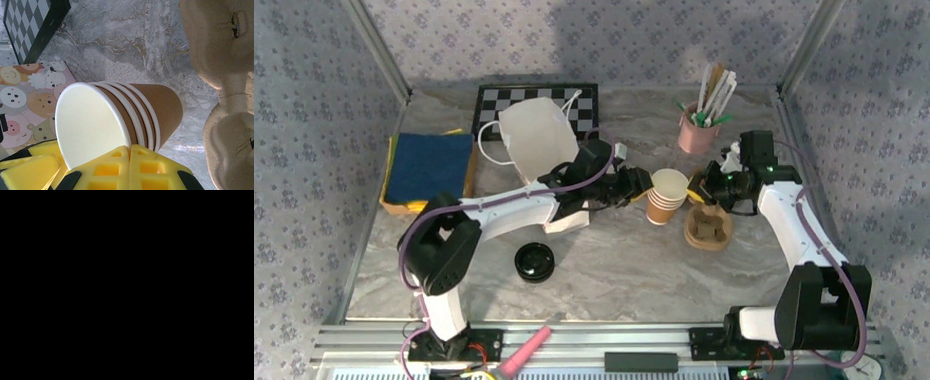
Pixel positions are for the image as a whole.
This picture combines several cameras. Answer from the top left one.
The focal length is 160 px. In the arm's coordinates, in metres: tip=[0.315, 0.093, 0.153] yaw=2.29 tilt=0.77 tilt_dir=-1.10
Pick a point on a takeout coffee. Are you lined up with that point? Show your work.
Takeout coffee: pixel (91, 126)
Where the gripper would land, going straight down: (150, 139)
Offset right in the image ≈ -0.069 m
Offset up in the image ≈ -0.012 m (measured parallel to the ground, though from here the point appears above the landing spot)
Image right, in the arm's axes = (cos(yaw), sin(yaw)) = (cos(2.29), sin(2.29)) = (-0.659, 0.752)
Image up, in the arm's axes = (-sin(yaw), cos(yaw)) = (-0.752, -0.659)
Move = offset right · image right + offset up · image up = -0.069 · (-0.659, 0.752) + (-0.012) · (-0.752, -0.659) = (0.054, -0.044) m
Target = tip + move = (0.315, 0.093) + (0.054, -0.044) = (0.369, 0.049) m
Distance to move = √(0.054² + (-0.044)²) = 0.070 m
Lined up (within 0.02 m)? 0.070 ≥ 0.02, so no
